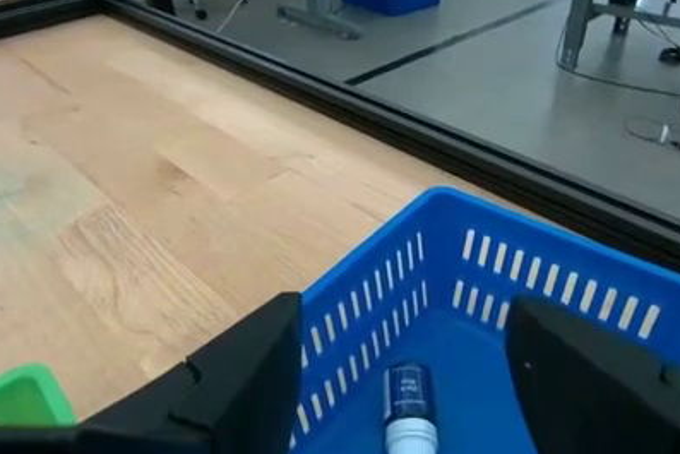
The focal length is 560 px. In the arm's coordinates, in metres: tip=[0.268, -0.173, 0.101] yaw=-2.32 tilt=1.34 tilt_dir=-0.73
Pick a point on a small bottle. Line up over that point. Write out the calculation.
Small bottle: at (408, 389)
Where the gripper would land: below the picture
Error right in the picture ≈ 0.005 m
Error up in the picture ≈ 0.048 m
Picture right, in the arm's axes = (cos(yaw), sin(yaw)) = (cos(-2.32), sin(-2.32)) = (-0.681, -0.732)
Picture up, in the arm's axes = (-sin(yaw), cos(yaw)) = (0.732, -0.681)
Move = error right × picture right + error up × picture up = 0.005 × (-0.681, -0.732) + 0.048 × (0.732, -0.681) = (0.032, -0.036) m
New position = tip + move = (0.268, -0.173) + (0.032, -0.036) = (0.300, -0.209) m
Distance to move = √(0.032² + (-0.036)²) = 0.048 m
Already lined up (within 0.02 m)? 0.048 ≥ 0.02, so no
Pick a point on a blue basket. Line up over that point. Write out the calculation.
Blue basket: at (408, 302)
Where the gripper would land: below the picture
Error right in the picture ≈ 0.008 m
Error up in the picture ≈ 0.092 m
Picture right, in the arm's axes = (cos(yaw), sin(yaw)) = (cos(-2.32), sin(-2.32)) = (-0.681, -0.732)
Picture up, in the arm's axes = (-sin(yaw), cos(yaw)) = (0.732, -0.681)
Move = error right × picture right + error up × picture up = 0.008 × (-0.681, -0.732) + 0.092 × (0.732, -0.681) = (0.062, -0.069) m
New position = tip + move = (0.268, -0.173) + (0.062, -0.069) = (0.330, -0.242) m
Distance to move = √(0.062² + (-0.069)²) = 0.093 m
Already lined up (within 0.02 m)? 0.093 ≥ 0.02, so no
